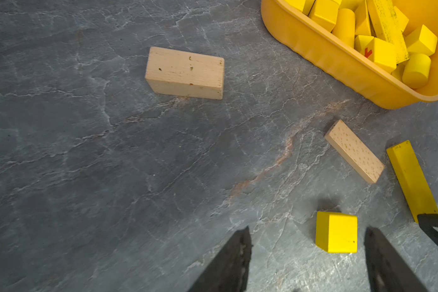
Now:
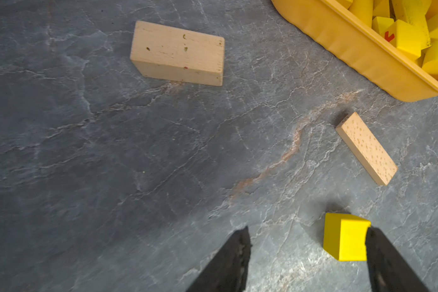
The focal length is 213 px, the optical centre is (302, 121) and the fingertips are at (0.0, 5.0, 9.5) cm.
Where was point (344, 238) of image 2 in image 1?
[332, 231]
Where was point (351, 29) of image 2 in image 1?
[333, 47]
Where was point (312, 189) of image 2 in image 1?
[304, 190]
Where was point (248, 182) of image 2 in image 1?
[246, 183]
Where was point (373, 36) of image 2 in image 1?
[352, 52]
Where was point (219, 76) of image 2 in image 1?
[219, 91]
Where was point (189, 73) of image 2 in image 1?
[194, 89]
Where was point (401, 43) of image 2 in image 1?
[378, 57]
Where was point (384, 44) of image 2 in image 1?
[362, 59]
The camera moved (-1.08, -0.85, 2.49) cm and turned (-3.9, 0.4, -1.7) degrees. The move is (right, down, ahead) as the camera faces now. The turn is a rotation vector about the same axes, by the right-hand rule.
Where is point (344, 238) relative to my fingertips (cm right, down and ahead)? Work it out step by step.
Same point in image 1: (332, 231)
Lens distortion: small
Without the rotation = (332, 231) rotated by (3.9, -0.4, 1.7) degrees = (327, 214)
Disparity in y = 214 - 238 = -24 px
Pixels from centre = 214 - 121 = 93 px
Depth = (focal length * move down - pixels from centre * move ahead) / disparity = (213 * (-0.85) - 93 * 2.49) / (-24) = (-181.05 - 231.57) / (-24) = -412.62 / (-24) = 17.2 cm
Right of the camera: about 3.4 cm
Down from the camera: about 8.8 cm
Offset = (right, down, depth) - fingertips = (3.4, 8.8, 17.2) - (0.0, 5.0, 9.5) = (3.4, 3.8, 7.7) cm
If I closed now, would that point be between the fingertips? no
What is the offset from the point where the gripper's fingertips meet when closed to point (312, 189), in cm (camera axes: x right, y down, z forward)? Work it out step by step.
Same point in image 1: (304, 190)
Lens distortion: small
Without the rotation = (304, 190) rotated by (3.9, -0.4, 1.7) degrees = (301, 174)
Disparity in y = 174 - 189 = -15 px
Pixels from centre = 174 - 121 = 53 px
Depth = (focal length * move down - pixels from centre * move ahead) / disparity = (213 * (-0.85) - 53 * 2.49) / (-15) = (-181.05 - 131.97) / (-15) = -313.02 / (-15) = 20.9 cm
Right of the camera: about 1.0 cm
Down from the camera: about 6.3 cm
Offset = (right, down, depth) - fingertips = (1.0, 6.3, 20.9) - (0.0, 5.0, 9.5) = (1.0, 1.3, 11.4) cm
If I closed now, would that point be between the fingertips? no
